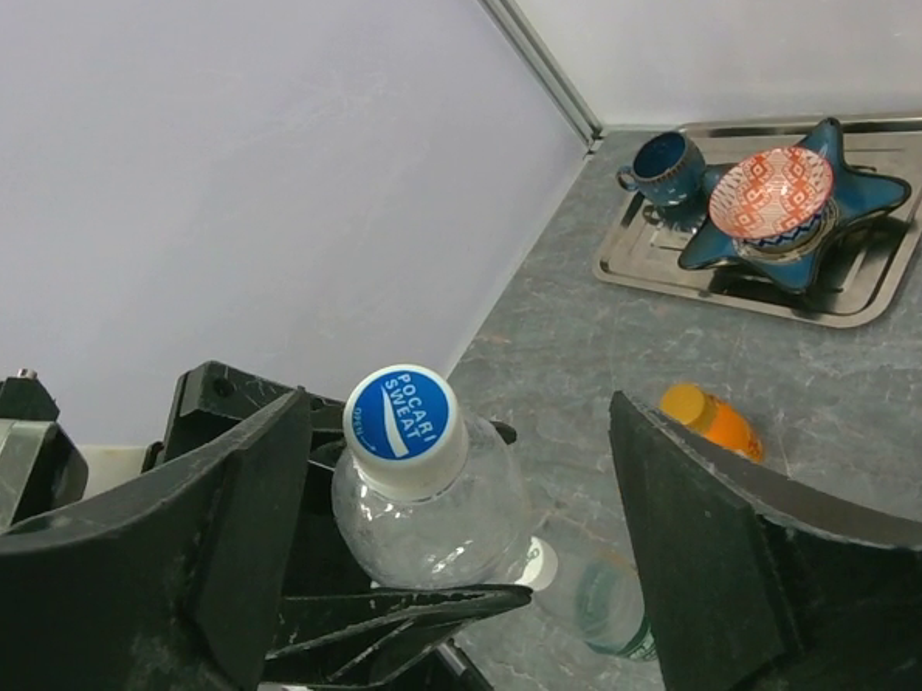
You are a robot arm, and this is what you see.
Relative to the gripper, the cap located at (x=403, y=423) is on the left.
